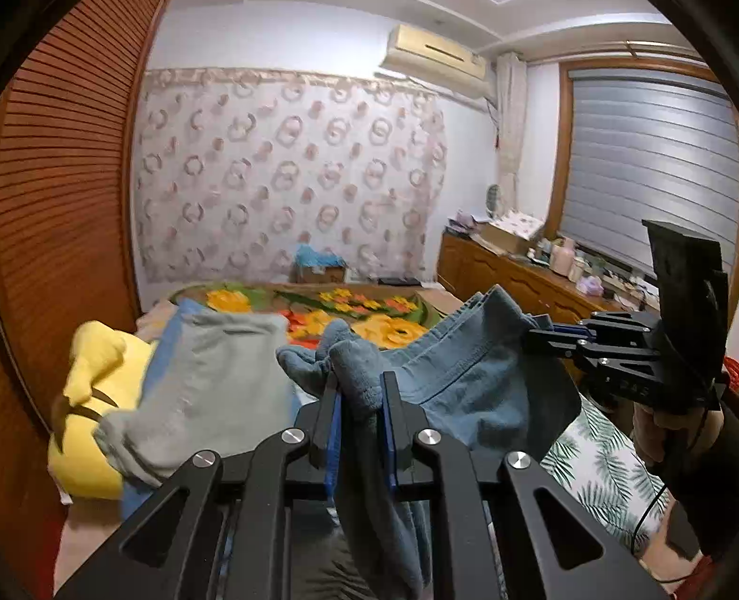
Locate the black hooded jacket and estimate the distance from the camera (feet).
I can't answer that: there isn't a black hooded jacket in the photo.

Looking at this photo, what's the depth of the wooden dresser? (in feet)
5.5 ft from the camera.

